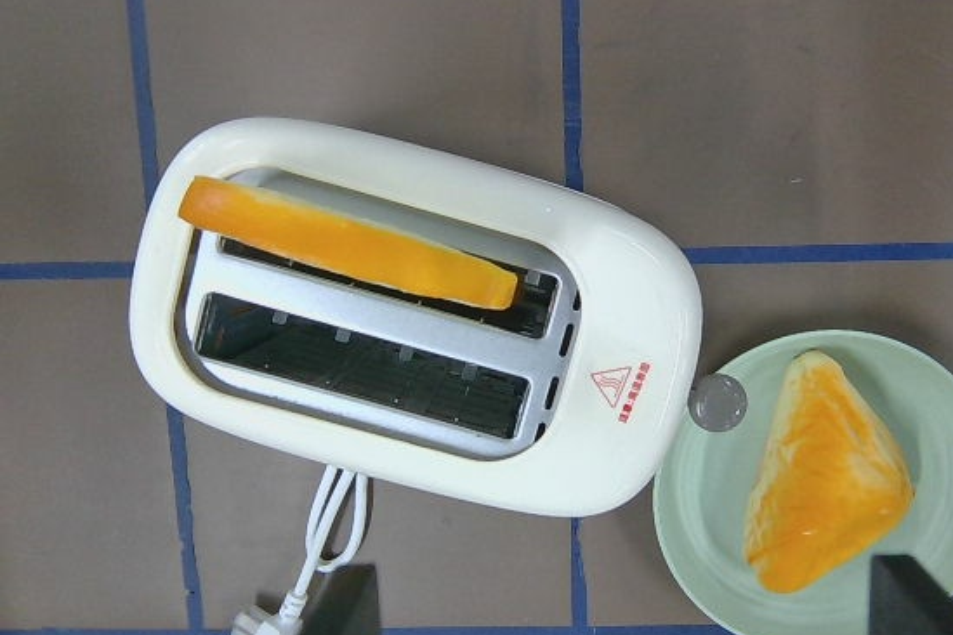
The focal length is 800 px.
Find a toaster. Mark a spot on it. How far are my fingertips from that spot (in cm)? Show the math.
Where the fingertips would meet: pixel (620, 580), depth ~ 16.0 cm
Toaster: pixel (542, 405), depth ~ 31.7 cm
Forward = object depth - fingertip depth = 31.7 - 16.0 = 15.7 cm
Right of the fingertips ~ -2.0 cm
Down from the fingertips ~ -1.0 cm
Straight-line distance = sqrt(forward**2 + right**2 + down**2) = sqrt(15.7**2 + (-2.0)**2 + (-1.0)**2) = 15.9 cm
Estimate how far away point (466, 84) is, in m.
0.45
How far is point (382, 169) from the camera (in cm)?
30.5
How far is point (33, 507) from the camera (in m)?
0.51
